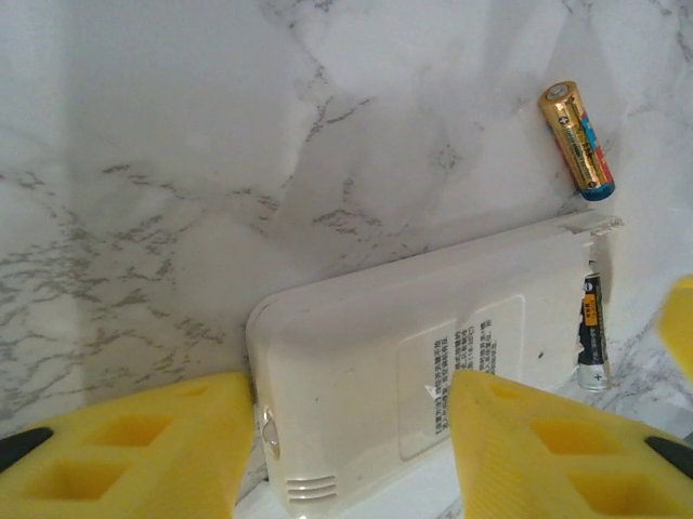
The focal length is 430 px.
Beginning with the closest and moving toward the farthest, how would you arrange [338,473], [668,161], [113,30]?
[113,30]
[338,473]
[668,161]

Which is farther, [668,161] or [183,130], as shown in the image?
[668,161]

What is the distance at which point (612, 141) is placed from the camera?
15.0 cm

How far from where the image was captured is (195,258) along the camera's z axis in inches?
3.14

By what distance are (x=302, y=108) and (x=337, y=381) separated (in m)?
0.054

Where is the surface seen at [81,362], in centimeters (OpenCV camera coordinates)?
(-4.6, 1.8, 7.3)

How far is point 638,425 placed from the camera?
0.067 m

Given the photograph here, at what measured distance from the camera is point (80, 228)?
0.226 feet

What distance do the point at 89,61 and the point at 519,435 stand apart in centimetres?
8.8

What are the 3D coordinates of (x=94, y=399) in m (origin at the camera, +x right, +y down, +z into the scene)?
(-0.045, 0.025, 0.075)

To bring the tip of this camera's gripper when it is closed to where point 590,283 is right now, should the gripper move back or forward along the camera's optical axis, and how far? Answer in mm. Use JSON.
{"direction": "forward", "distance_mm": 35}

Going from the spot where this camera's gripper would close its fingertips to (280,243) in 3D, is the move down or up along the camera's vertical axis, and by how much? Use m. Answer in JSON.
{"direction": "up", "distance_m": 0.033}

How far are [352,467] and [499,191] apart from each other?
8.4 cm

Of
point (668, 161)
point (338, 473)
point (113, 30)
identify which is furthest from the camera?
point (668, 161)

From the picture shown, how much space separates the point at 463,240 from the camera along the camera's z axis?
4.66 inches

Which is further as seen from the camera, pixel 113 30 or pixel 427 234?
pixel 427 234

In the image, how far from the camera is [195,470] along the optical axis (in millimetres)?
67

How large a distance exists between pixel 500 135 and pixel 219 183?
0.080m

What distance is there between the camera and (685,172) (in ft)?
0.614

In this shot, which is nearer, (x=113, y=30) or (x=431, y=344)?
(x=113, y=30)

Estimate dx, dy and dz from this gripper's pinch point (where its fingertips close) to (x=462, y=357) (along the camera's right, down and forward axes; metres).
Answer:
(0.027, -0.006, 0.005)

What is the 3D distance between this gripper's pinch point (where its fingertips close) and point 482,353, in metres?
0.034

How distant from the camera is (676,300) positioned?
0.394ft

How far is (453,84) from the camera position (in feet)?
0.344

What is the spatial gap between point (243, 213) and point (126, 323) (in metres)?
0.029

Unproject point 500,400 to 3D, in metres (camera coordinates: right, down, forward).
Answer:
(0.028, 0.026, 0.075)
